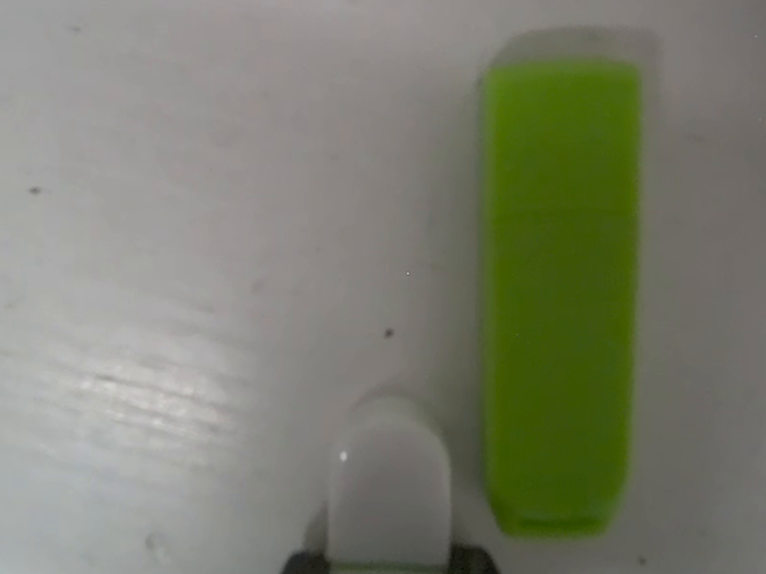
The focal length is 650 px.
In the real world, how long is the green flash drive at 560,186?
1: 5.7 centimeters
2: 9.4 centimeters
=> 1
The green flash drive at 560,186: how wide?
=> 1.8 centimeters
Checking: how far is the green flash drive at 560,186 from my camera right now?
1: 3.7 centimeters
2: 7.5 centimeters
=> 2
